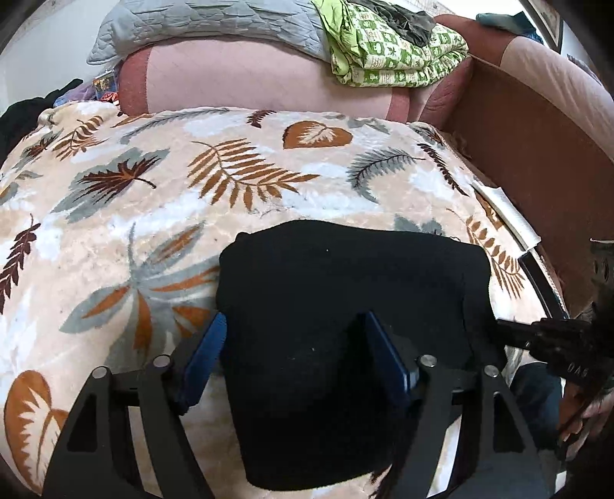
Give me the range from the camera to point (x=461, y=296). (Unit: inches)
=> The depth is 6.1 inches.
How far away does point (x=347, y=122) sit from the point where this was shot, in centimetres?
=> 46.3 centimetres or so.
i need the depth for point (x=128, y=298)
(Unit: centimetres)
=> 14.4 centimetres from the camera.
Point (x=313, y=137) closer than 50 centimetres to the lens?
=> Yes
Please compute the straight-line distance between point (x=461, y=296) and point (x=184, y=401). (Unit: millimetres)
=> I get 197 millimetres.
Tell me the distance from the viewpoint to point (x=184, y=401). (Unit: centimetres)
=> 5.9 centimetres or so.
